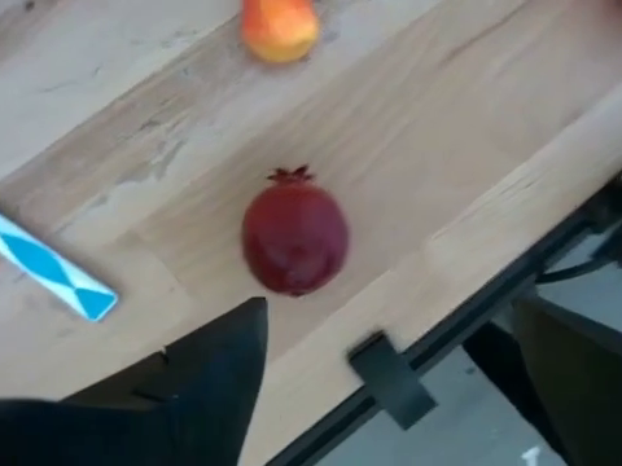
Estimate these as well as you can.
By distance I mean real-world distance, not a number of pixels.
How far from the spot at (355, 197) is the spot at (472, 259)? Roughly is fine. Answer: 76 mm
Is the spot at (27, 238) nearer to the point the photo was taken from than the spot at (472, 259)? Yes or no? Answer: Yes
For this image, determine the depth of the spot at (512, 49). Roughly is fine. Answer: 209 mm
How far back from the lens is the spot at (108, 227)? Roughly is fine. Answer: 195 mm
